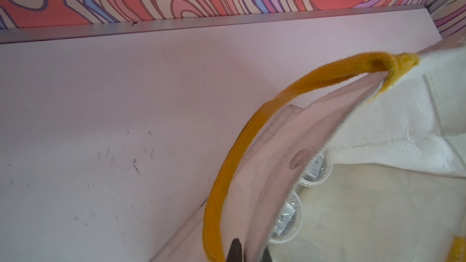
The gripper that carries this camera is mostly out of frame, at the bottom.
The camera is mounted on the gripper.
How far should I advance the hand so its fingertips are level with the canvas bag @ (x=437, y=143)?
9.2 centimeters
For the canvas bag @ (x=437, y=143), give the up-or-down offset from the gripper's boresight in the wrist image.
1.1 centimeters up
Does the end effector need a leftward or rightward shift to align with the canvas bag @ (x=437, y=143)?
right
